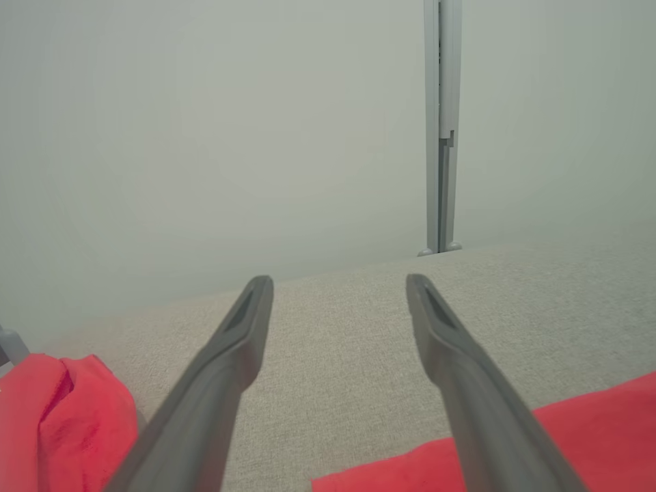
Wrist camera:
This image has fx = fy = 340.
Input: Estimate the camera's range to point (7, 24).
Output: 53.0 cm
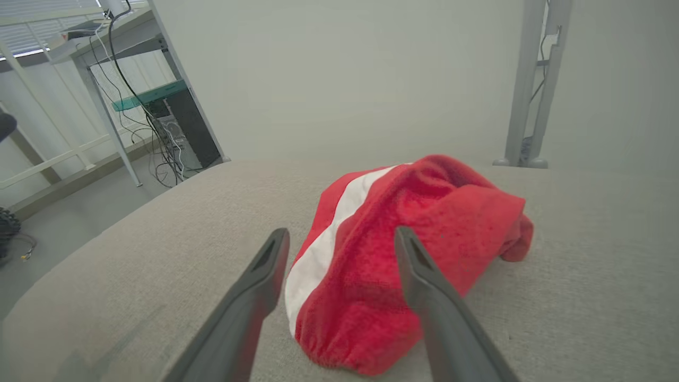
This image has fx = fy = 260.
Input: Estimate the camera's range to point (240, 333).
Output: 6.4 cm
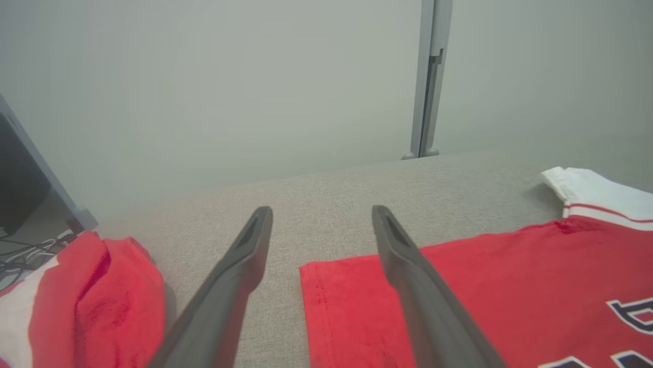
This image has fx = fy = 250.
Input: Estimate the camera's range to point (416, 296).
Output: 6.6 cm
